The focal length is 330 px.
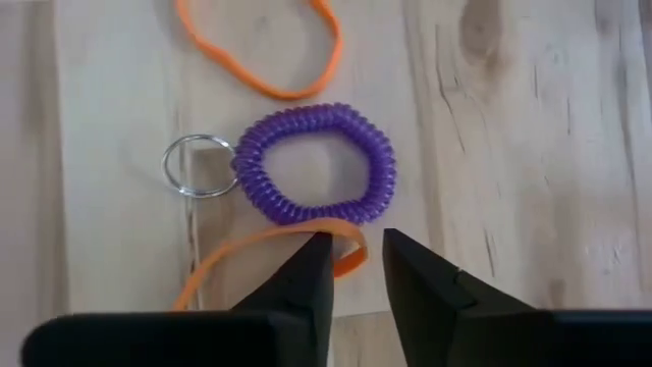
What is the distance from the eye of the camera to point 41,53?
115 mm

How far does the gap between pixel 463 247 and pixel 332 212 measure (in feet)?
0.165

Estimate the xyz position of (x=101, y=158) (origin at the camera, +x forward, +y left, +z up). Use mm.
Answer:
(114, 81, 9)

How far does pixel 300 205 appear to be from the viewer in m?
0.115

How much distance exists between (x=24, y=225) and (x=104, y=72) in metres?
0.059

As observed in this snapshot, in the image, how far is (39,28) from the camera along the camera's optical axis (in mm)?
115

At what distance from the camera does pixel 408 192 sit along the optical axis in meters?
0.121

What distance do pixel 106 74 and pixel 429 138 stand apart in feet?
0.388

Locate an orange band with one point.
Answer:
[271,236]

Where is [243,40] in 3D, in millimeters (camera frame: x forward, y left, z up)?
(120, 32, 52)

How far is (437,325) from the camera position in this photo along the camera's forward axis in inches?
2.55

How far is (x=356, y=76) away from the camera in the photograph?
0.399 ft

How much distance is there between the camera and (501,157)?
0.406ft

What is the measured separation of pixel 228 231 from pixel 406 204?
2.54 inches

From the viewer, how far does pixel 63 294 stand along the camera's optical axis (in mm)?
111
